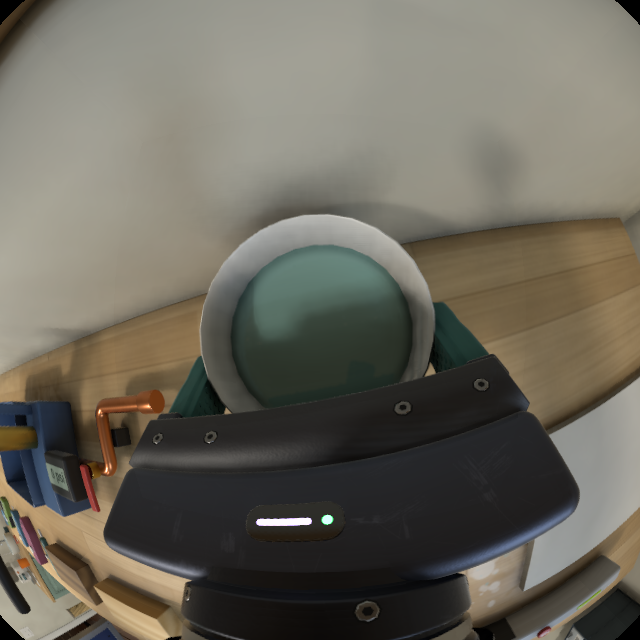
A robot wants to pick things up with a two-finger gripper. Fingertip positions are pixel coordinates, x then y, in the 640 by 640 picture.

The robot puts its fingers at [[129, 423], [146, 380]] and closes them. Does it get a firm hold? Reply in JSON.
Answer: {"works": true}

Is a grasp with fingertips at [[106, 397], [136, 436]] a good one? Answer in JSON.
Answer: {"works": true}

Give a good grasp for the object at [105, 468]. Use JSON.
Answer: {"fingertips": [[113, 384], [146, 429]]}

